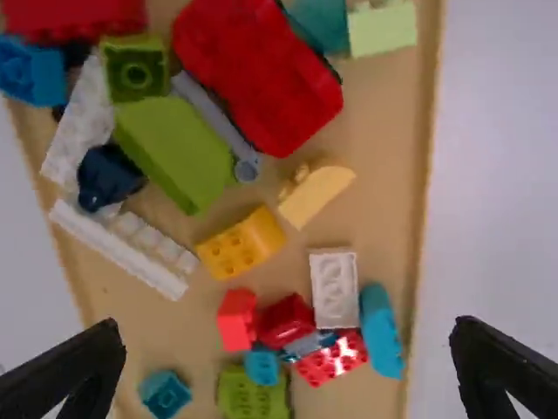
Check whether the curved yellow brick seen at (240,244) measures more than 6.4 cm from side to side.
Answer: No
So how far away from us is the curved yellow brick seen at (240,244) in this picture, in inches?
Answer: Approximately 9 in
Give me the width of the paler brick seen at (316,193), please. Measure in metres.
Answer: Approximately 0.02 m
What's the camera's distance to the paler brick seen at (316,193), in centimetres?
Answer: Approximately 20 cm
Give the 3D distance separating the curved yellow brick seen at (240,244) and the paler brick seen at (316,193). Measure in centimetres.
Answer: Approximately 7 cm
